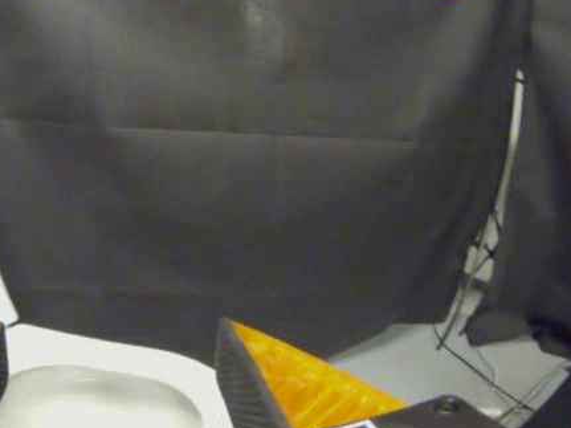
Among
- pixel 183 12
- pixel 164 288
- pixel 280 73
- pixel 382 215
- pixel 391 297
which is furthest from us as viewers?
pixel 391 297

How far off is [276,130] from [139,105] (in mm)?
260

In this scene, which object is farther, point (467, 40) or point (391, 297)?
point (391, 297)

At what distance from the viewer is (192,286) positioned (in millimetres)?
880

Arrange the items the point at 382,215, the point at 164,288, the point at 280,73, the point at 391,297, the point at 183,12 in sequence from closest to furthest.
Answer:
the point at 183,12
the point at 280,73
the point at 164,288
the point at 382,215
the point at 391,297

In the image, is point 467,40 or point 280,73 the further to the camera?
point 467,40

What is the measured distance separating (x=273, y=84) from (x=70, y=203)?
1.496 feet

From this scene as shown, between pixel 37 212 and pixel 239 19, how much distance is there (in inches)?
21.97

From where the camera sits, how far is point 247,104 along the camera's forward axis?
30.23 inches

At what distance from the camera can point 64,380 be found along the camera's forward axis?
496mm

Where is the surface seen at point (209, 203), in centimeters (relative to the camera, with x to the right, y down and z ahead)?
(-14.2, -2.3, 81.5)

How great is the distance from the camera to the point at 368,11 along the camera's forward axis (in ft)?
2.614

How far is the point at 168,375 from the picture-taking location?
51.0 centimetres

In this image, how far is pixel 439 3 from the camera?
2.831 feet

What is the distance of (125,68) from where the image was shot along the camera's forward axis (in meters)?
0.666

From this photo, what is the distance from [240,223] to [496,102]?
0.774 meters

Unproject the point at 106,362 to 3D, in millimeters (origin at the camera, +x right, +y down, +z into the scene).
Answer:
(-216, 231, 509)

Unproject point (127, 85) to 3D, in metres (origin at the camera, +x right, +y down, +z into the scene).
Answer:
(-0.262, -0.255, 0.679)

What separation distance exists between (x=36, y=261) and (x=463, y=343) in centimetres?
129.8

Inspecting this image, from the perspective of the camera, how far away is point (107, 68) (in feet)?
2.151

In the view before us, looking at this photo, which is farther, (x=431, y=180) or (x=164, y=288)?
(x=431, y=180)

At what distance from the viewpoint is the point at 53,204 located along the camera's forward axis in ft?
2.340

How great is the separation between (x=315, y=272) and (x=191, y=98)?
0.512 m
